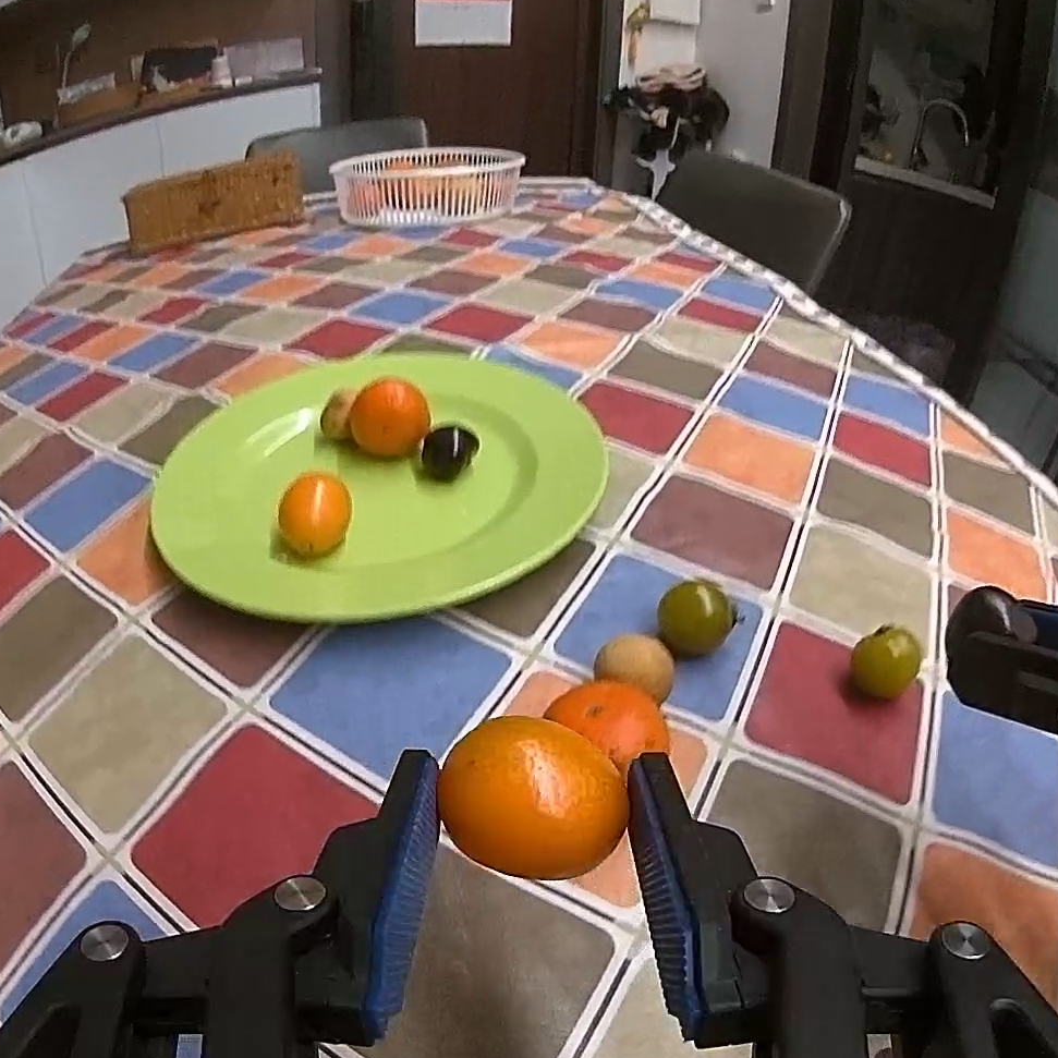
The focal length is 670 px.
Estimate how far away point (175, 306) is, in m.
0.54
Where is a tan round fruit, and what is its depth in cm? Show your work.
Pixel: (634, 661)
Opposite edges: (600, 648), (673, 678)
Apparent size = √((673 − 600)² + (678 − 648)²) = 79 px
Actual size ≈ 2.6 cm
Depth = focal length × actual size / apparent size = 670 × 2.6 / 79 = 22.1 cm
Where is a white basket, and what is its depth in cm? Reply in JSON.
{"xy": [429, 180], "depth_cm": 69.0}
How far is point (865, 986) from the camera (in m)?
0.06
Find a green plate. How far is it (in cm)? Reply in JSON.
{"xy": [236, 536], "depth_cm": 27.5}
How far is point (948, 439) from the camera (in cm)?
39.4
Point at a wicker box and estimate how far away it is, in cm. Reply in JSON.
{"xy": [211, 201], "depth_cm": 71.2}
